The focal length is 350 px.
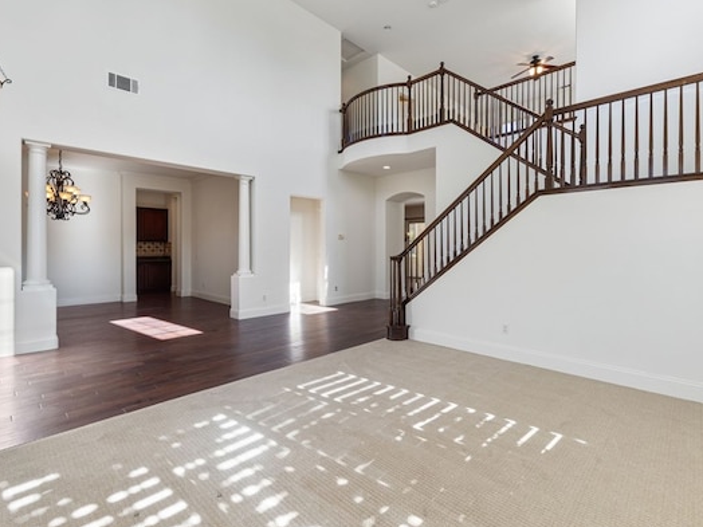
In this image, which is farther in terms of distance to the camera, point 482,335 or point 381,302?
point 381,302

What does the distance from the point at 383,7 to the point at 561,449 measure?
8152 millimetres

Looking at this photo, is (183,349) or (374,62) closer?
(183,349)

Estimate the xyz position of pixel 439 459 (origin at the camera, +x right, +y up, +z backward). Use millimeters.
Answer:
(544, -1192, -2114)

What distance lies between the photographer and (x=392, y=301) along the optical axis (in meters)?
4.98

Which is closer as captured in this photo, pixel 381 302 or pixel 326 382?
pixel 326 382

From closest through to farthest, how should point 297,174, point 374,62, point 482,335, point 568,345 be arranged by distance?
point 568,345, point 482,335, point 297,174, point 374,62

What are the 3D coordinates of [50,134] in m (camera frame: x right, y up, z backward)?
(-3.67, 1.59, -4.68)

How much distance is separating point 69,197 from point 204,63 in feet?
13.2

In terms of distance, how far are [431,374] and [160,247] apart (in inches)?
403

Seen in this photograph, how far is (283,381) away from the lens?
347 cm

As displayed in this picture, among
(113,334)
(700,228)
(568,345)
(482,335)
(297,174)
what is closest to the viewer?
(700,228)

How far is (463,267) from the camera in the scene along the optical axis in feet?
14.1

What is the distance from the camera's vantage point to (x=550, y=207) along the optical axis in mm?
3584

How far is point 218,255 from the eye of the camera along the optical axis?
8.85m

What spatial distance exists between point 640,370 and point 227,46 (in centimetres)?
748

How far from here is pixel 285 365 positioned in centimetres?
397

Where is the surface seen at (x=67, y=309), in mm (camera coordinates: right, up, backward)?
(-5733, -928, -7742)

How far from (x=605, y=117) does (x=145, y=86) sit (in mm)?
6500

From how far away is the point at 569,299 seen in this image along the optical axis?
3442mm

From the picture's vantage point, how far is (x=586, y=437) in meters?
2.26

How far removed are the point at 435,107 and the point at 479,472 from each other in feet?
23.2

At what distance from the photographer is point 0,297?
439 cm
